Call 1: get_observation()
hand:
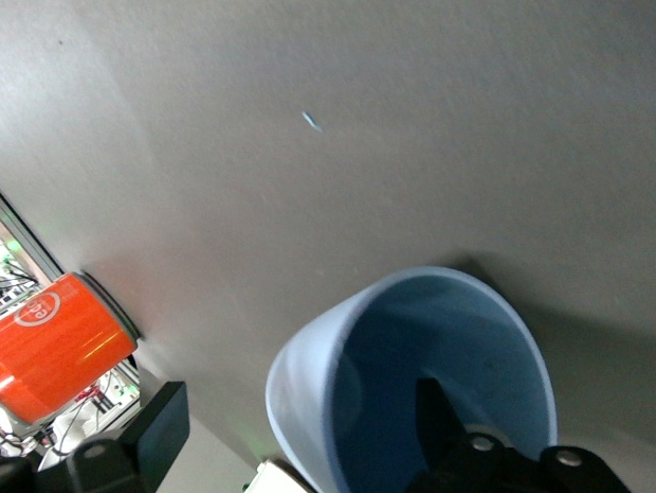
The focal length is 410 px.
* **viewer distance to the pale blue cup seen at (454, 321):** 143 mm
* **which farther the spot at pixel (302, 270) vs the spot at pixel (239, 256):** The spot at pixel (239, 256)
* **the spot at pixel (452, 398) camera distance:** 155 mm
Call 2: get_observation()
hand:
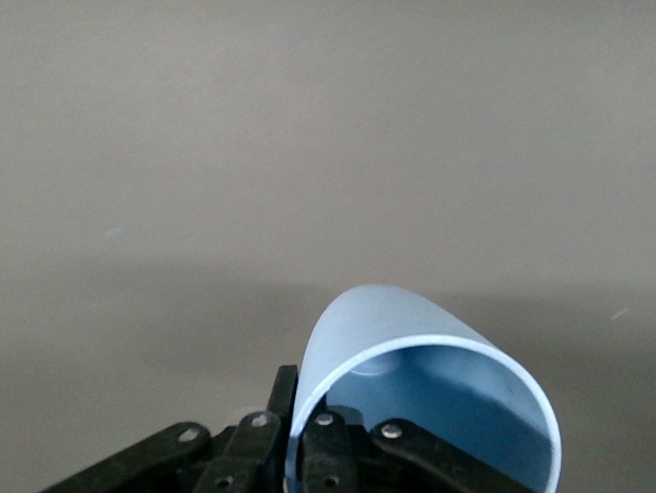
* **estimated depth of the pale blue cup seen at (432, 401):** 190 mm
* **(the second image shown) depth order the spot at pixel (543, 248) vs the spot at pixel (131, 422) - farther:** The spot at pixel (131, 422)
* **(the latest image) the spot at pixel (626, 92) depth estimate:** 289 mm
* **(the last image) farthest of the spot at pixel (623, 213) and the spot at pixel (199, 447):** The spot at pixel (623, 213)
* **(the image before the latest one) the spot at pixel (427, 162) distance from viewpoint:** 120 mm
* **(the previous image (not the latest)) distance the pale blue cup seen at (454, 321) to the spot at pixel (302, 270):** 85 mm
